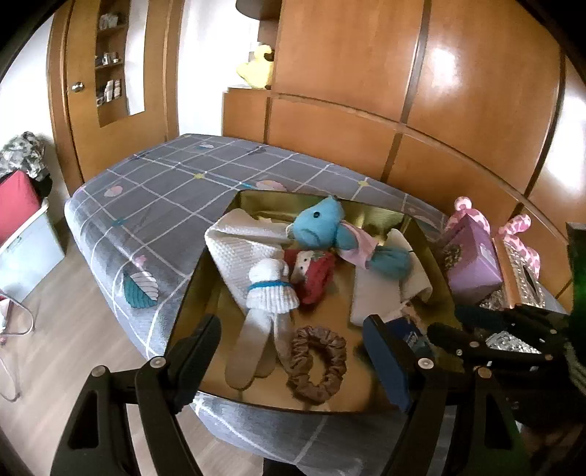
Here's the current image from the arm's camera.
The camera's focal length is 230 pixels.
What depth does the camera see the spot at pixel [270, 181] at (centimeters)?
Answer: In camera coordinates, the spot at pixel [270, 181] has a depth of 45.6 cm.
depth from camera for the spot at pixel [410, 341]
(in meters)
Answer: The range from the camera to the spot at pixel [410, 341] is 0.179 m.
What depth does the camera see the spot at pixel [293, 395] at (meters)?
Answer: The distance between the lens and the spot at pixel [293, 395] is 0.177 m.
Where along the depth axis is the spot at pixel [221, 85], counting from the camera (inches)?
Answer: Measured from the camera, the spot at pixel [221, 85] is 43.7 in away.
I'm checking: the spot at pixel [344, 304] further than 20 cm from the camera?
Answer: Yes
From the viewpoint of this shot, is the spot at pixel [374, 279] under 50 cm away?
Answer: Yes
